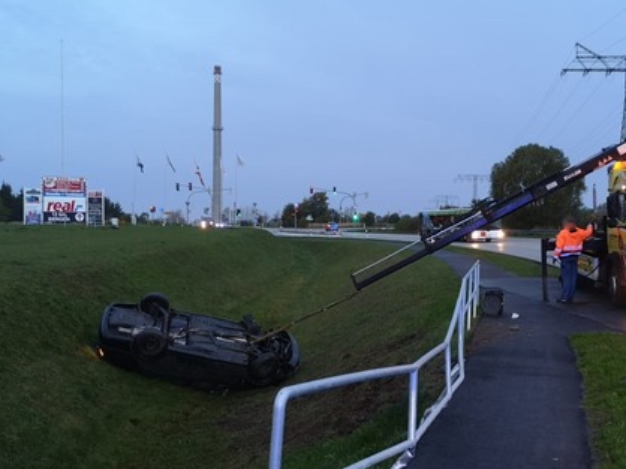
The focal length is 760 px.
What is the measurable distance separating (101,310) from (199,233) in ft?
117

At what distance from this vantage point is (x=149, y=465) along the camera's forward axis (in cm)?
1203

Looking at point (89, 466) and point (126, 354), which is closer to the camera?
point (89, 466)

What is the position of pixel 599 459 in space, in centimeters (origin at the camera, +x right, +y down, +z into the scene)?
(244, 191, 621)

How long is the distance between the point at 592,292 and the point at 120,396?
1270 cm

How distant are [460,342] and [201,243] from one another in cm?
2943

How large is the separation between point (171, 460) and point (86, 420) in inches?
69.8

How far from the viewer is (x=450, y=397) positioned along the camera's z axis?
8.53 m

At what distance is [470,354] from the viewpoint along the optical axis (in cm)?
1165

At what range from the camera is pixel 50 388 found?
1336 cm

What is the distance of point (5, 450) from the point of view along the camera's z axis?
10579mm

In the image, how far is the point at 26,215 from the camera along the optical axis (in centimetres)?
7920

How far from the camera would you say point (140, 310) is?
662 inches

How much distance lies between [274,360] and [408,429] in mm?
9038

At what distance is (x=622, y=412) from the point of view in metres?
7.46

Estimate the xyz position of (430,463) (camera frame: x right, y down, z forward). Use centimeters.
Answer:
(100, 195, 632)

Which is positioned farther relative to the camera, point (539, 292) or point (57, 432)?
point (539, 292)

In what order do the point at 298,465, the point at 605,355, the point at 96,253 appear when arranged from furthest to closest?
the point at 96,253 → the point at 605,355 → the point at 298,465

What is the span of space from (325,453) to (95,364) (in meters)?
8.69

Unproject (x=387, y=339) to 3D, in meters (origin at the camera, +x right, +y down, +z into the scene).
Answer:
(1.66, 2.35, 16.78)

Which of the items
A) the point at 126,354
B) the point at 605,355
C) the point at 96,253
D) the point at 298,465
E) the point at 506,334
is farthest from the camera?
the point at 96,253

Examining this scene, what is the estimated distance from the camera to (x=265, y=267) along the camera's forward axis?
4096cm

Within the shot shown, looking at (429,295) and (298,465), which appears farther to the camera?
(429,295)
